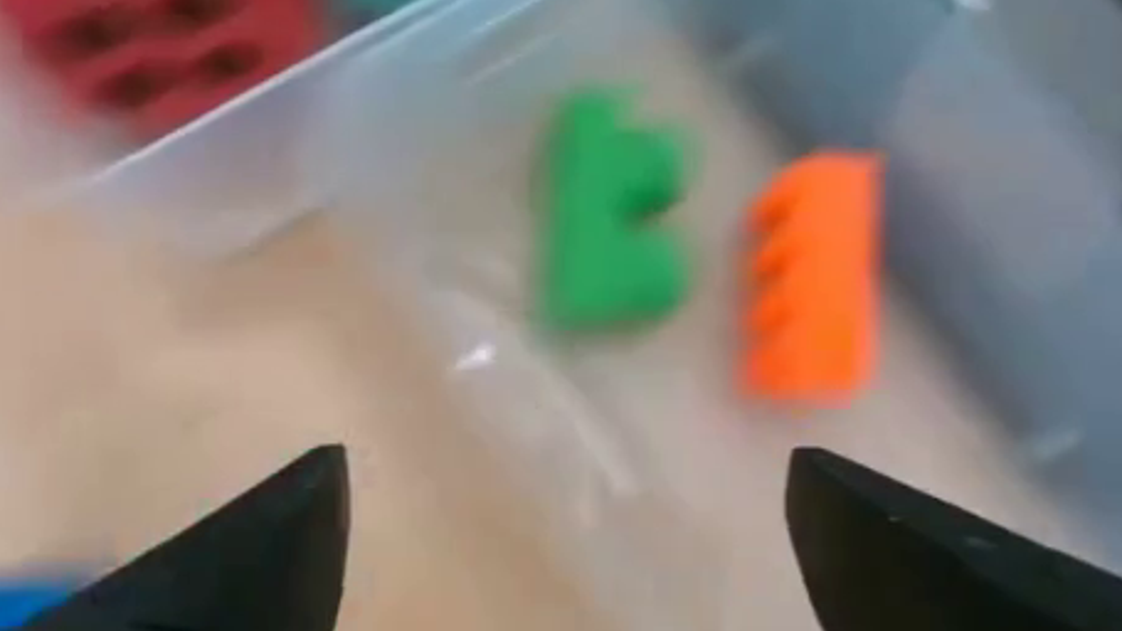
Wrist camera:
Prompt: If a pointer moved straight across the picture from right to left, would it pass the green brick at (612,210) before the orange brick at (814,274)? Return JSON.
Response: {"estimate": "no"}

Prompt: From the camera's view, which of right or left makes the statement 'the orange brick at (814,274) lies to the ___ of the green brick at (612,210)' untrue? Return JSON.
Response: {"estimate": "left"}

